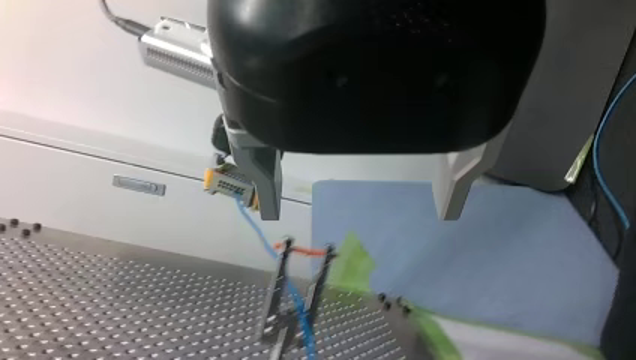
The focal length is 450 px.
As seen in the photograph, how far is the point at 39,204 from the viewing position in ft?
3.508

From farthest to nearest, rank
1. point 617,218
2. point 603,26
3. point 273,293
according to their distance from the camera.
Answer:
point 603,26 → point 617,218 → point 273,293

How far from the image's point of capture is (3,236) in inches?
22.33

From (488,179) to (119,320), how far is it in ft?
3.691

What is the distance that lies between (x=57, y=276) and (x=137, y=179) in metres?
0.610

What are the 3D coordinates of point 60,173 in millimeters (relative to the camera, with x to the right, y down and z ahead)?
(-607, -49, 1059)

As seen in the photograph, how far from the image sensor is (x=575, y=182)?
115.8 centimetres

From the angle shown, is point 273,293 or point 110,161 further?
point 110,161

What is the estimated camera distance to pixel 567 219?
109.8 cm

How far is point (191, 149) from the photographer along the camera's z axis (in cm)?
129.6

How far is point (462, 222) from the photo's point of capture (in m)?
1.060

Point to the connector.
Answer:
(224, 182)

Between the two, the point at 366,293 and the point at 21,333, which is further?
the point at 366,293

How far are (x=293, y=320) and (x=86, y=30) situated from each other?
1.232 metres

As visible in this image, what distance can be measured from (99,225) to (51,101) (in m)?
0.416

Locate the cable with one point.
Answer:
[258, 231]

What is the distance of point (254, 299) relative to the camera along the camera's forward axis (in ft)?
1.890

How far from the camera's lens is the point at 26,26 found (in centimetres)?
119.6

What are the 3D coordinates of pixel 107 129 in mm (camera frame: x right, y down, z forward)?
(-600, -179, 1272)
